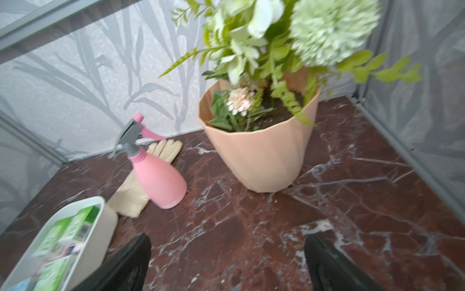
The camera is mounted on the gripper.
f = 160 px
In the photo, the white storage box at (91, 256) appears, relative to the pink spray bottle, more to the left.
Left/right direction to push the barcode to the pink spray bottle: right.
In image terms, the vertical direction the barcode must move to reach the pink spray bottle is up.
